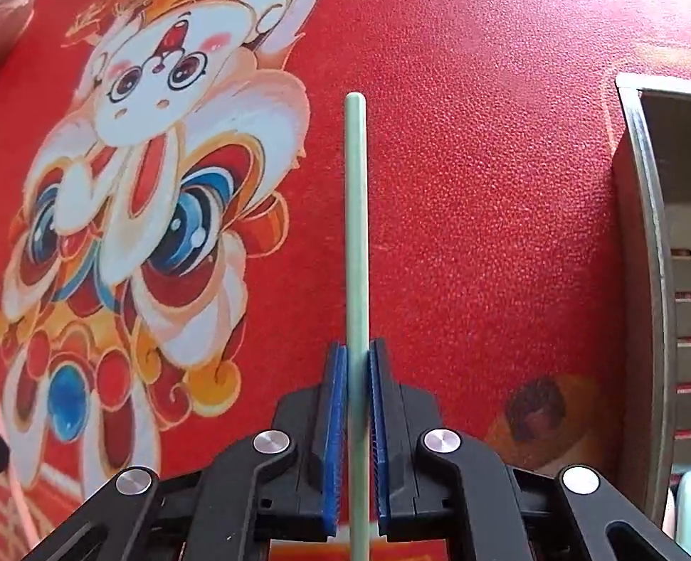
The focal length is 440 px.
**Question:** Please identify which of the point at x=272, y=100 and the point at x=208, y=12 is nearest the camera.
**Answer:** The point at x=272, y=100

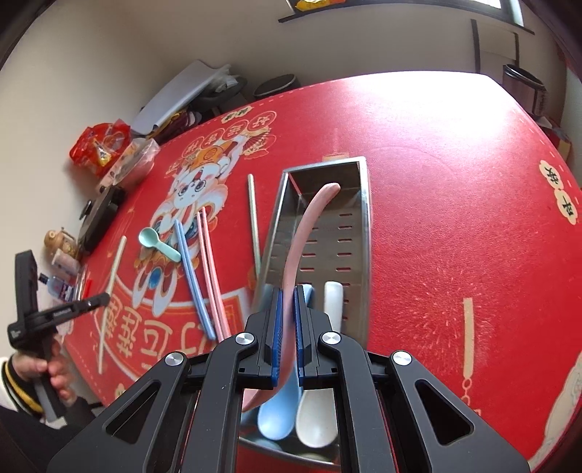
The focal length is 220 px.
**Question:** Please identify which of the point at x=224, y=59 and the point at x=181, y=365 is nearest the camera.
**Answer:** The point at x=181, y=365

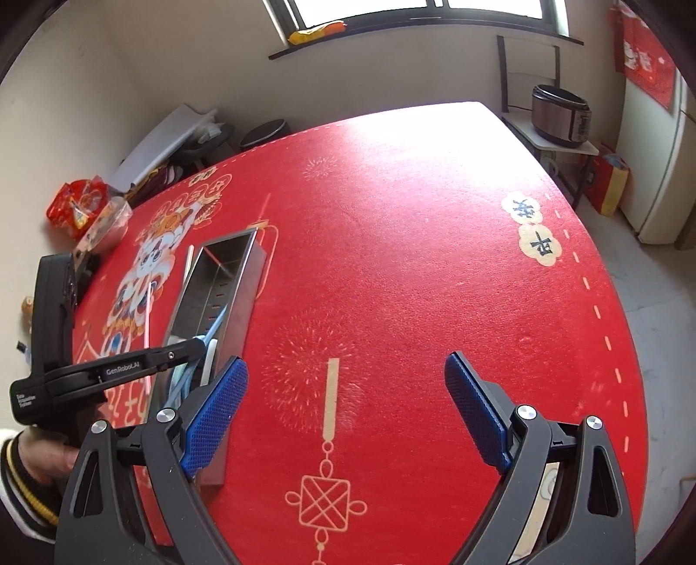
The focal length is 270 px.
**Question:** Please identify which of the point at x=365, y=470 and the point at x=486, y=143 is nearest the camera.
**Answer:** The point at x=365, y=470

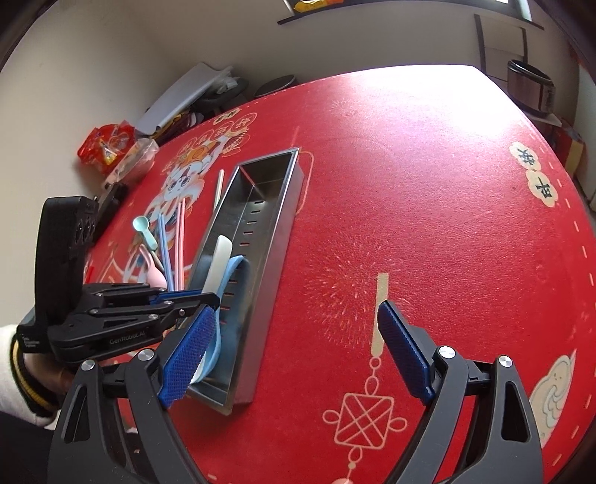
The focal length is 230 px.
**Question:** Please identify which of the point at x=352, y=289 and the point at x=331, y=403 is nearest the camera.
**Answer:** The point at x=331, y=403

